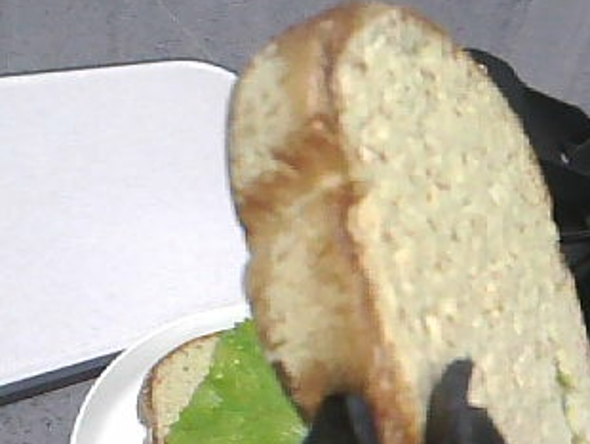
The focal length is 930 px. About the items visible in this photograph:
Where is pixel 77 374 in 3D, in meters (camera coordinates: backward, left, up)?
(-0.446, 0.099, -0.071)

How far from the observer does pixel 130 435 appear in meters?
0.422

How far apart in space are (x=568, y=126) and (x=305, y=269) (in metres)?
0.223

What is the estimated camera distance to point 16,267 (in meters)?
0.493

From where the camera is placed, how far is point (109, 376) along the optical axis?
1.414 feet

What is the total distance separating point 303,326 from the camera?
12.1 cm

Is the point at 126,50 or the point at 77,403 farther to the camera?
the point at 126,50

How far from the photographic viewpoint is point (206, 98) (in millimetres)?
649

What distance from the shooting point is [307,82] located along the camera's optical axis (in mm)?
128

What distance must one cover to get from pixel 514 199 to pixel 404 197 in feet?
0.165

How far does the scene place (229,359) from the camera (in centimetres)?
43.2

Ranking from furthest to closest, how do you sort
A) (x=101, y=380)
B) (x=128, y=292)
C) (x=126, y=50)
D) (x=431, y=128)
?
1. (x=126, y=50)
2. (x=128, y=292)
3. (x=101, y=380)
4. (x=431, y=128)

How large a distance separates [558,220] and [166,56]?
0.430 m

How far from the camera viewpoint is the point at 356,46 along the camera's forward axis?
0.444 ft

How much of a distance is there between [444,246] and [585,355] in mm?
62

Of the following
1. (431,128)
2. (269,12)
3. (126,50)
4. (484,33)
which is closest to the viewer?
(431,128)

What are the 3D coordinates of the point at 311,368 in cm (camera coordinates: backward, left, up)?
(-11.9, -0.2, -1.9)

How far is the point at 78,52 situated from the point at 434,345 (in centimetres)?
58.8

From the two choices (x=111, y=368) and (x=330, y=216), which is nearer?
(x=330, y=216)

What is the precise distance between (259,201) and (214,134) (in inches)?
19.45

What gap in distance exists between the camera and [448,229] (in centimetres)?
14.3

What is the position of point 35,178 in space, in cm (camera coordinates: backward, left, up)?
(-55.0, 14.4, 2.4)

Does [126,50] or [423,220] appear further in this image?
[126,50]
